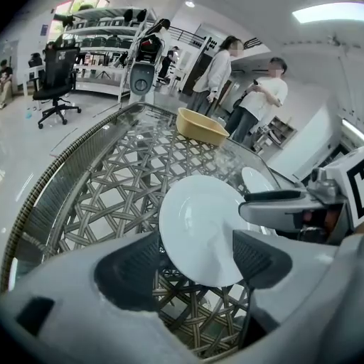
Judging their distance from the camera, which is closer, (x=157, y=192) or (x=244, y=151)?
(x=157, y=192)

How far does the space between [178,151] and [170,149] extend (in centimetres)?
2.0

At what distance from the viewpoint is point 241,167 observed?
320mm

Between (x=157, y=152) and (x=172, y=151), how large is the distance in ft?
0.118

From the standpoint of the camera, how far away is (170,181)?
184 mm

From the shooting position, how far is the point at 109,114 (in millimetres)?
1354

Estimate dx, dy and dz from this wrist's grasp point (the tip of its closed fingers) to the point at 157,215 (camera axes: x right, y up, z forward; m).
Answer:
(-0.057, 0.005, 0.033)

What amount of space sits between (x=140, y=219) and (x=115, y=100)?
2.607 metres

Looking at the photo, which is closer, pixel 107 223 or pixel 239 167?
pixel 107 223

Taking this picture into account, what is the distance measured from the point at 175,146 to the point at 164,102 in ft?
8.609

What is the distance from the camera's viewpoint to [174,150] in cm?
24.0

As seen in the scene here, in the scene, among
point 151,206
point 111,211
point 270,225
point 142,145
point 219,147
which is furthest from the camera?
point 219,147

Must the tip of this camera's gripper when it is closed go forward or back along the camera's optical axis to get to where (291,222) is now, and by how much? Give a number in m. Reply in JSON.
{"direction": "back", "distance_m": 0.033}

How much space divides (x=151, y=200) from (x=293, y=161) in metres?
3.962

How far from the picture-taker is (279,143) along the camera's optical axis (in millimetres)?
1908

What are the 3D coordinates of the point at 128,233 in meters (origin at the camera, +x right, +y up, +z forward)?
(-0.062, -0.059, 0.115)

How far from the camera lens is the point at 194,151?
0.879ft

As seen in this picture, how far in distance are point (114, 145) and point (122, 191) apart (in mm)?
100

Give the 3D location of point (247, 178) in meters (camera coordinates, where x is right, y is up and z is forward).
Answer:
(0.184, 0.011, 0.266)

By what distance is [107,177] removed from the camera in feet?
0.472

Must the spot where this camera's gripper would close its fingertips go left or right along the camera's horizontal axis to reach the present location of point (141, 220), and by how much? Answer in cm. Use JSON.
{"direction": "left", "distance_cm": 7.6}

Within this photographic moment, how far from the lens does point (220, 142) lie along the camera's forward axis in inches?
12.45

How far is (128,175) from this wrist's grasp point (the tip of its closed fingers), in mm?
133

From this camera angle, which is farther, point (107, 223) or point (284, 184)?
point (284, 184)

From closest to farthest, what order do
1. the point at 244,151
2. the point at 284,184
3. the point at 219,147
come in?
the point at 219,147, the point at 244,151, the point at 284,184

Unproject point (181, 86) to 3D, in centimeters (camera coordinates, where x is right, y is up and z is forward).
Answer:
(-13.2, 366.1, 329.9)

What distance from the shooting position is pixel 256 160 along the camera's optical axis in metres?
0.418
